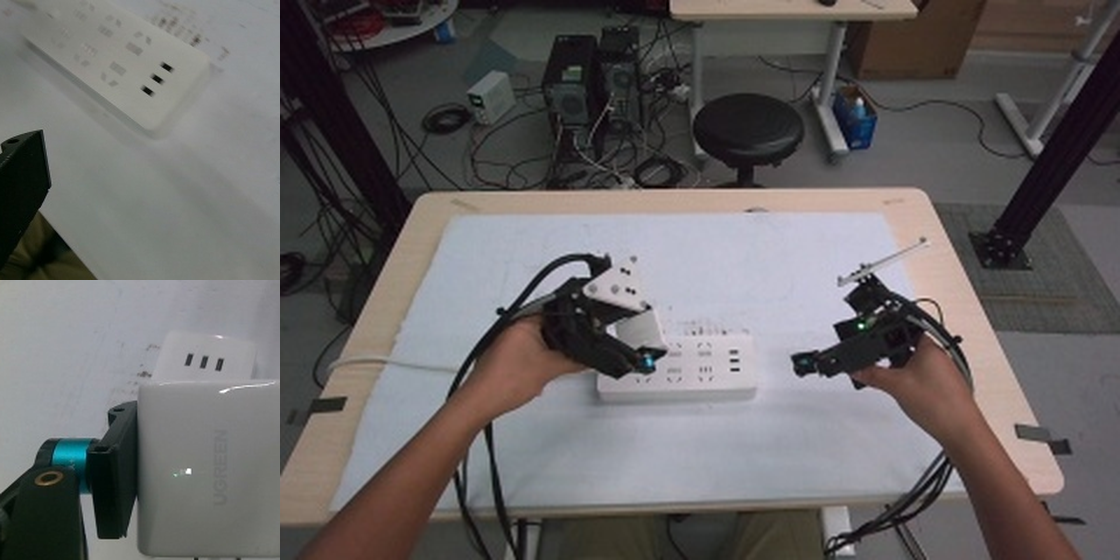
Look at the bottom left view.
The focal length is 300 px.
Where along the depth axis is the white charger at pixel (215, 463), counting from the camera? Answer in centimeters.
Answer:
8.8 centimetres
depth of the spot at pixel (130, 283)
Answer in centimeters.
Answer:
36.3 centimetres
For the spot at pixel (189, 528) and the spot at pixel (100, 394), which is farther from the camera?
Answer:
the spot at pixel (100, 394)
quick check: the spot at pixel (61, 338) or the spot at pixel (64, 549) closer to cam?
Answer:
the spot at pixel (64, 549)
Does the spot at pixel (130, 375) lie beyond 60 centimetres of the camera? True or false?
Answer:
false
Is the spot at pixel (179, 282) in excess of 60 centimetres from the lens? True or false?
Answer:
false
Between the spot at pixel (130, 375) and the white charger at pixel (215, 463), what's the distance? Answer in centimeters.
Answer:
23.7 centimetres
